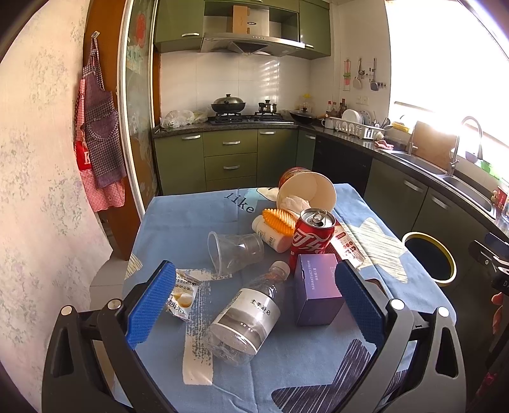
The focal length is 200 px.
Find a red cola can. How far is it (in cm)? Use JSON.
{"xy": [313, 235], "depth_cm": 25.9}
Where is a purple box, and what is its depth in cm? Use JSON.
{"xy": [317, 287], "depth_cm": 21.1}
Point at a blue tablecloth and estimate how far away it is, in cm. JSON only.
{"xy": [178, 229], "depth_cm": 42.2}
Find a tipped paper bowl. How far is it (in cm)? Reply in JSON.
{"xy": [307, 195], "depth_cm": 42.0}
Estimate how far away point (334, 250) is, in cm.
30.6
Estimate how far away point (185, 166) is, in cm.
152.2
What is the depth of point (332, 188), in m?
0.400
